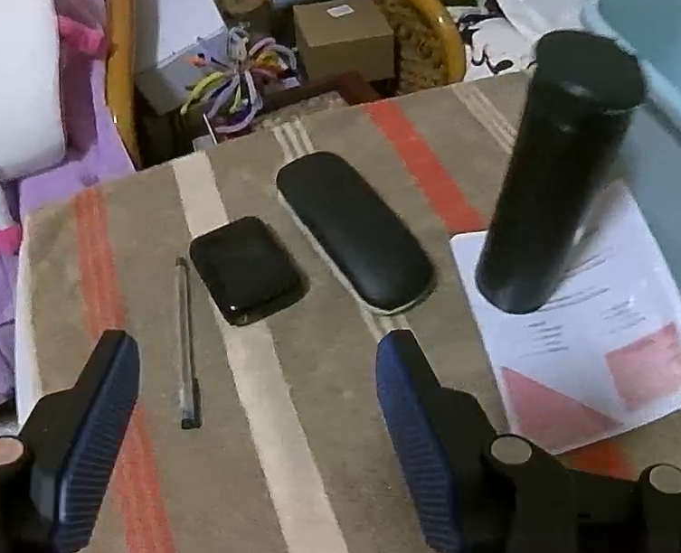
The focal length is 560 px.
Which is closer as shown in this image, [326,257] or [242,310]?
[242,310]

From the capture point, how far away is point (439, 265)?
0.434 m

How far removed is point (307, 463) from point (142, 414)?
11.6cm

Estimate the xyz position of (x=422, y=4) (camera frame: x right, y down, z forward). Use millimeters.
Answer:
(126, -374, 708)

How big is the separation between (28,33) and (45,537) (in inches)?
24.59

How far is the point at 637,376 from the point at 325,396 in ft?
0.764

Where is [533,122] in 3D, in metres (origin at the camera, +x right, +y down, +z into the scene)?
(0.108, -0.080, 0.284)

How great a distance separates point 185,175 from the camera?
1.577 ft

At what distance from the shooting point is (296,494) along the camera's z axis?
334 millimetres

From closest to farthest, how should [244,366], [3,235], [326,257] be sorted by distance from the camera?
1. [244,366]
2. [326,257]
3. [3,235]

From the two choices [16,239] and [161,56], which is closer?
[16,239]

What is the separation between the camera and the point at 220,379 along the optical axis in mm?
376

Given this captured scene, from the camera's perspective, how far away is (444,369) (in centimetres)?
38.6

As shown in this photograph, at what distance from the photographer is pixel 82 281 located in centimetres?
41.2

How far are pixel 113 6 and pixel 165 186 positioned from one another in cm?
37.4

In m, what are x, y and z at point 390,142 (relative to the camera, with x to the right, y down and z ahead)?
(0.048, -0.124, 0.510)

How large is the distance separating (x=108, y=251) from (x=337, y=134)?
23.7 centimetres

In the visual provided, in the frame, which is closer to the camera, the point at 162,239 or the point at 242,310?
the point at 242,310

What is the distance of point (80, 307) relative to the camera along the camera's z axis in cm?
39.9

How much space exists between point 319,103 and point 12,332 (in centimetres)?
51.3

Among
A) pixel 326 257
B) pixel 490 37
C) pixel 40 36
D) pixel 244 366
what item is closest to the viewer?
pixel 244 366

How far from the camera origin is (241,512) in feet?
1.065

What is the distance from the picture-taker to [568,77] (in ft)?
0.823
